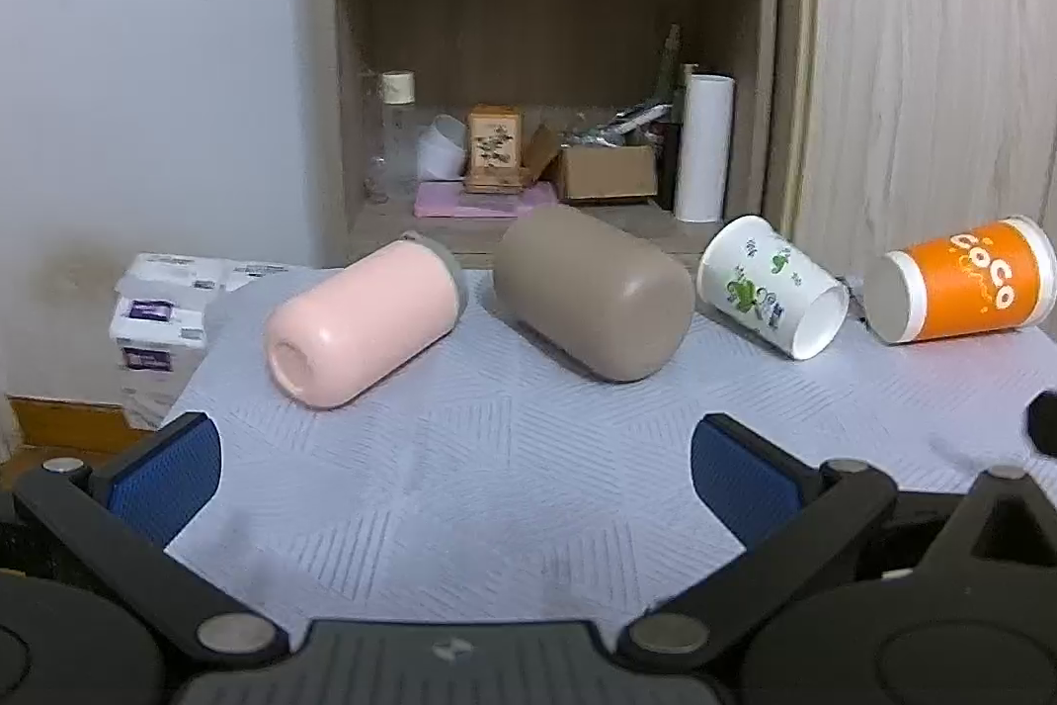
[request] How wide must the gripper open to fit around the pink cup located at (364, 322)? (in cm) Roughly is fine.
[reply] 6 centimeters.
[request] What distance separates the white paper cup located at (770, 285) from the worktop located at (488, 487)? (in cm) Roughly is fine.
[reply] 22 centimeters.
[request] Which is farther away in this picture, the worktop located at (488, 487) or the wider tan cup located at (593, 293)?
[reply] The wider tan cup.
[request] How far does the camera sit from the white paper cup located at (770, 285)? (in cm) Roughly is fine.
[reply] 42 centimeters.
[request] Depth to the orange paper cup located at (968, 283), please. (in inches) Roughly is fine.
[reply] 16 inches.
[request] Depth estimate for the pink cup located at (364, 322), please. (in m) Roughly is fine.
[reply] 0.38 meters.
